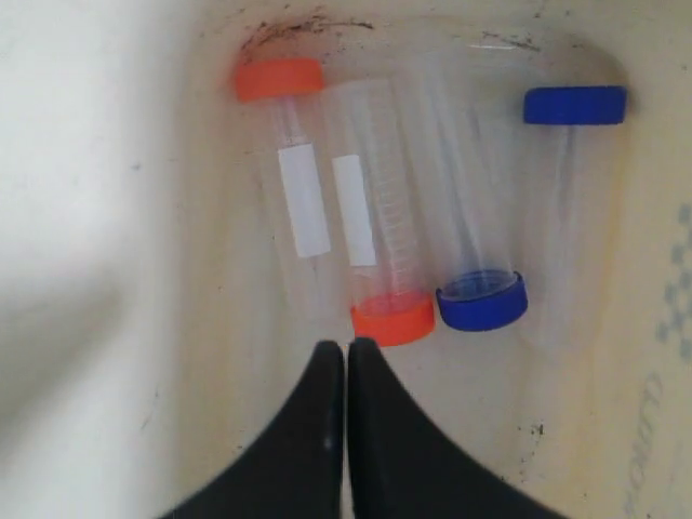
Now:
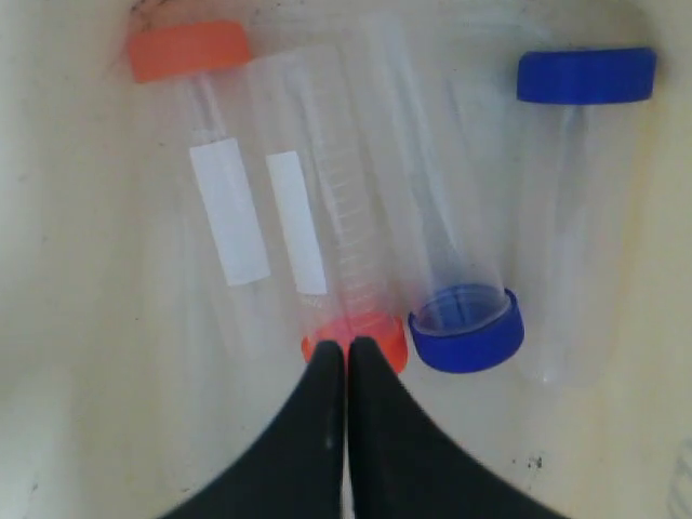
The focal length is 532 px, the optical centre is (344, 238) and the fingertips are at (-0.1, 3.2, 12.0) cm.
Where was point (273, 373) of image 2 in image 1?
[325, 334]
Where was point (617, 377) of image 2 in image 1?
[603, 344]
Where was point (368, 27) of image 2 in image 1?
[412, 68]
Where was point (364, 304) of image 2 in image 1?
[402, 278]
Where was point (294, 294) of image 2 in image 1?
[348, 267]
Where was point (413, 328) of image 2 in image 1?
[439, 297]
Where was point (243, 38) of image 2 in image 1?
[319, 72]
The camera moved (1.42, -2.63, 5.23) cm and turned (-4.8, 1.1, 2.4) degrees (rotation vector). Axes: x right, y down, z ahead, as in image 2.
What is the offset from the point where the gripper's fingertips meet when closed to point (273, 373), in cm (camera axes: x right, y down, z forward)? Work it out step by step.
Match in image 1: (325, 334)
Lens distortion: small
Corrected for the turn = (325, 334) rotated by (4.8, -1.1, -2.4) degrees = (318, 290)
Parallax in y = 290 − 373 = -83 px
Pixels from centre = 290 − 238 = 52 px
Depth = (focal length × move down − pixels from centre × move ahead) ÷ parallax = (532 × (-2.63) − 52 × 5.23) ÷ (-83) = (-1399.16 − 271.96) ÷ (-83) = -1671.12 ÷ (-83) = 20.1 cm
Right of the camera = (x − centre x) × depth ÷ focal length = (273 − 344) × 20.1 ÷ 532 = -2.7 cm
Down from the camera = (y − centre y) × depth ÷ focal length = (373 − 238) × 20.1 ÷ 532 = 5.1 cm
Offset = (right, down, depth) − fingertips = (-2.7, 5.1, 20.1) − (-0.1, 3.2, 12.0) = (-2.6, 1.9, 8.1) cm
Is that point where the fingertips would close? no
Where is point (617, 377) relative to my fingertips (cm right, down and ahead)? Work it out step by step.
Match in image 1: (603, 344)
Lens distortion: small
Corrected for the turn = (603, 344) rotated by (4.8, -1.1, -2.4) degrees = (591, 287)
Parallax in y = 287 − 377 = -90 px
Pixels from centre = 287 − 238 = 49 px
Depth = (focal length × move down − pixels from centre × move ahead) ÷ parallax = (532 × (-2.63) − 49 × 5.23) ÷ (-90) = (-1399.16 − 256.27) ÷ (-90) = -1655.43 ÷ (-90) = 18.4 cm
Right of the camera = (x − centre x) × depth ÷ focal length = (617 − 344) × 18.4 ÷ 532 = 9.4 cm
Down from the camera = (y − centre y) × depth ÷ focal length = (377 − 238) × 18.4 ÷ 532 = 4.8 cm
Offset = (right, down, depth) − fingertips = (9.4, 4.8, 18.4) − (-0.1, 3.2, 12.0) = (9.5, 1.6, 6.4) cm
Is that point where the fingertips would close? no
